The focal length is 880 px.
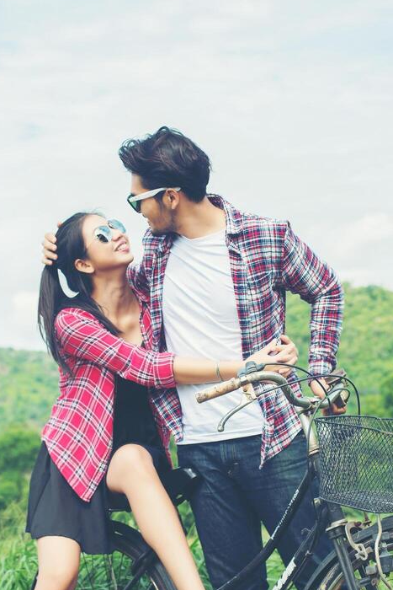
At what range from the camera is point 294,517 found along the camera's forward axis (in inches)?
121

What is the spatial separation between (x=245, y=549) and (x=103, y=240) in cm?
126

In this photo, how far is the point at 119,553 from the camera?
384 cm

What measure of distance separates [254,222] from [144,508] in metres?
1.09

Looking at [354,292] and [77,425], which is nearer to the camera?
[77,425]

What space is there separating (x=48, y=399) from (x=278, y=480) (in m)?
15.4

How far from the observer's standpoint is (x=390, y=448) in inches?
98.4

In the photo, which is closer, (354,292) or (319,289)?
(319,289)

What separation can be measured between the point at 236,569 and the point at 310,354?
33.0 inches

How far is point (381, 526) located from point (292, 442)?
1.70ft

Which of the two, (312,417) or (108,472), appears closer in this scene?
(312,417)

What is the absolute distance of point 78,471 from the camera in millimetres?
3223

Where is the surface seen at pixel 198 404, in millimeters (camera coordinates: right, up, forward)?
(6, -392, 3176)

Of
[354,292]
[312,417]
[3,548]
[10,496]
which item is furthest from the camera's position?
[354,292]

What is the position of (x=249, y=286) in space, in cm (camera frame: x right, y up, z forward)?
(19, 3, 317)

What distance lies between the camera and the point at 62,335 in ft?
10.6

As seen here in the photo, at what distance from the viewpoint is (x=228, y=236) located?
3186 mm

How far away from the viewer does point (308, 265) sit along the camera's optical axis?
10.9 feet

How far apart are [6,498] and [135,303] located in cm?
637

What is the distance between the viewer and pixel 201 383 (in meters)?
3.17

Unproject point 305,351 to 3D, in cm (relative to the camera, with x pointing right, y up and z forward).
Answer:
(175, -91, 1412)

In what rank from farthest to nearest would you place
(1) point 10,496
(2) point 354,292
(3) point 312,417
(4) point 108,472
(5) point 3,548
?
(2) point 354,292 > (1) point 10,496 > (5) point 3,548 > (4) point 108,472 > (3) point 312,417

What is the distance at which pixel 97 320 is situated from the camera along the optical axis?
3.31 m
